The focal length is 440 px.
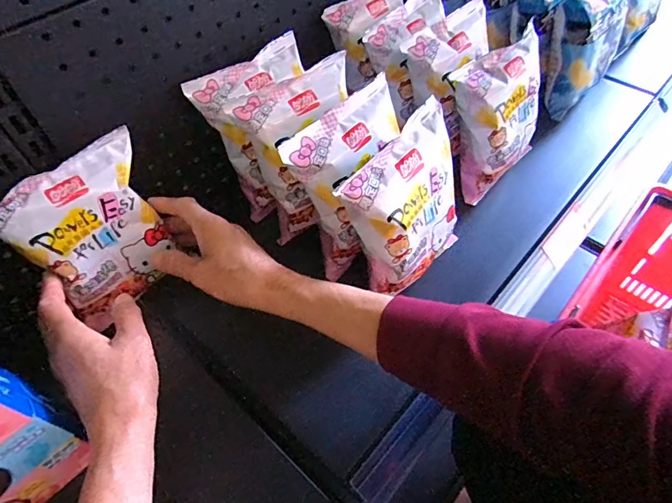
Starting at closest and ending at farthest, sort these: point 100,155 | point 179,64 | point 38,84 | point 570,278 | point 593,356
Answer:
point 593,356 < point 38,84 < point 100,155 < point 179,64 < point 570,278

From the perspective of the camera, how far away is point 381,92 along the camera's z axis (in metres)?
0.43

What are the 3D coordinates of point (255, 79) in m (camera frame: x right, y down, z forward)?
(-0.083, -0.179, 0.462)

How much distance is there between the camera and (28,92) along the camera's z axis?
35.2 cm

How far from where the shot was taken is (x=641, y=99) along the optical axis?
2.097 feet

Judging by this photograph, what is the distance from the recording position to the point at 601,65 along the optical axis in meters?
0.57

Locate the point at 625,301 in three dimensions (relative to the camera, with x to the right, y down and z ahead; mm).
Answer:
(575, 99, 850)

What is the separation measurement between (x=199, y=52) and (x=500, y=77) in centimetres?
30.5

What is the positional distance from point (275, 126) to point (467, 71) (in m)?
0.20

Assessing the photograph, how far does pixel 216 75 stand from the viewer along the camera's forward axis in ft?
1.48

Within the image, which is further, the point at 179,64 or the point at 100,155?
the point at 179,64

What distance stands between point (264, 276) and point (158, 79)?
8.67 inches

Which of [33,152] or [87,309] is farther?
[87,309]

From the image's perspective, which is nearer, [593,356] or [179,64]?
[593,356]

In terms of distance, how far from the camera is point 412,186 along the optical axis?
0.38 m

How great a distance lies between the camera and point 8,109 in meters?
0.35

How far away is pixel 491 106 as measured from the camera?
0.45 meters

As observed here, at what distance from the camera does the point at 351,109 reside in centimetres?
41.2

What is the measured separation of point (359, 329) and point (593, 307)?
2.427 ft

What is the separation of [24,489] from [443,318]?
1.133 feet

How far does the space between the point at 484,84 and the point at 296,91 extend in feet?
0.62

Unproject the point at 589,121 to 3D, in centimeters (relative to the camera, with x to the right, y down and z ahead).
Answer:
(36.4, -18.6, 62.0)

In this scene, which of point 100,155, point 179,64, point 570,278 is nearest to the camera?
point 100,155
